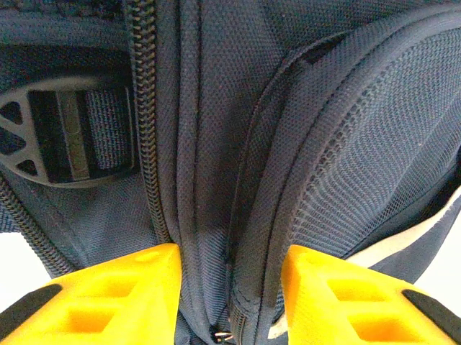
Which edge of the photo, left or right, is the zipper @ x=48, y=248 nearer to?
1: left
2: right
1

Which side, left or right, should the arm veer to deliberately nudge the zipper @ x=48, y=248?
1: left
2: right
1

